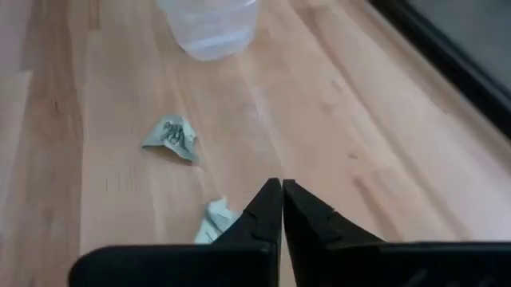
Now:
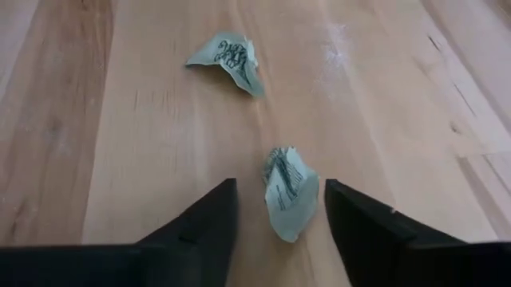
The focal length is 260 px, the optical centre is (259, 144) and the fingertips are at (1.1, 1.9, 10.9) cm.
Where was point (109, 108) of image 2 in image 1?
[87, 191]
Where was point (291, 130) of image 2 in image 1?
[225, 182]
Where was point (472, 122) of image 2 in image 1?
[365, 147]
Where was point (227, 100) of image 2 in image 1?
[174, 168]
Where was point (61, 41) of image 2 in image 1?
[45, 147]
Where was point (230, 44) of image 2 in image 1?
[172, 124]
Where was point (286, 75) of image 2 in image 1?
[218, 138]
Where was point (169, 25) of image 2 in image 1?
[126, 114]
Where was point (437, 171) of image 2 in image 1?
[338, 192]
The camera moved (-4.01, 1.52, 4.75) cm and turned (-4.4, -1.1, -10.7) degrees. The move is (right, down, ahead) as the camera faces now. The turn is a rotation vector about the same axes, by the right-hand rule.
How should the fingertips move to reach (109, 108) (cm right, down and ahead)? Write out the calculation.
In image 1: (87, 191)
Lens distortion: small
With the camera's turn undone = (87, 191) rotated by (4.4, 1.1, 10.7) degrees = (91, 139)
Shift in y = 139 - 108 = 31 px
Pixels from centre = 139 - 144 = -5 px
Depth = (focal length * move down - pixels from centre * move ahead) / shift = (260 * 1.52 - (-5) * 4.75) / 31 = (395.2 - (-23.75)) / 31 = 418.95 / 31 = 13.5 cm
Right of the camera = (x - centre x) * depth / focal length = (109 - 259) * 13.5 / 260 = -7.8 cm
Down from the camera = (y - centre y) * depth / focal length = (108 - 144) * 13.5 / 260 = -1.9 cm
From the fingertips = (right, down, depth) - fingertips = (-7.8, -1.9, 13.5) - (1.1, 1.9, 10.9) = (-8.9, -3.8, 2.6) cm
Would the fingertips close on that exact spot? no
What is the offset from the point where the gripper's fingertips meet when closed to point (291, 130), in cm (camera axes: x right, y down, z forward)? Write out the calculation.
In image 1: (225, 182)
Lens distortion: small
With the camera's turn undone = (225, 182) rotated by (4.4, 1.1, 10.7) degrees = (226, 155)
Shift in x = 226 - 291 = -65 px
Pixels from centre = 226 - 259 = -33 px
Depth = (focal length * move right - pixels from centre * move ahead) / shift = (260 * (-4.01) - (-33) * 4.75) / (-65) = (-1042.6 - (-156.75)) / (-65) = -885.85 / (-65) = 13.6 cm
Right of the camera = (x - centre x) * depth / focal length = (291 - 259) * 13.6 / 260 = 1.7 cm
Down from the camera = (y - centre y) * depth / focal length = (130 - 144) * 13.6 / 260 = -0.7 cm
From the fingertips = (right, down, depth) - fingertips = (1.7, -0.7, 13.6) - (1.1, 1.9, 10.9) = (0.6, -2.6, 2.7) cm
Would the fingertips close on that exact spot? no
